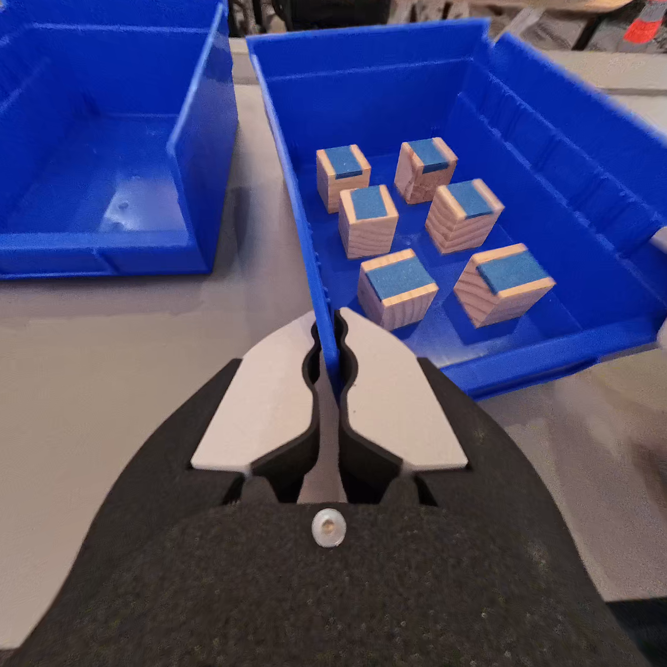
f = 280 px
camera-to-point at (1, 603) distance: 132 millimetres
depth to the point at (610, 436): 183 millimetres
depth of the point at (227, 471): 62 millimetres
straight-line distance the point at (451, 147) to the point at (148, 189): 317 millimetres
which nearer the point at (148, 189) vs the point at (639, 250): The point at (639, 250)
closer to camera (the point at (451, 147) vs the point at (636, 140)): The point at (636, 140)
distance between the point at (1, 603) and the point at (610, 436): 346 millimetres
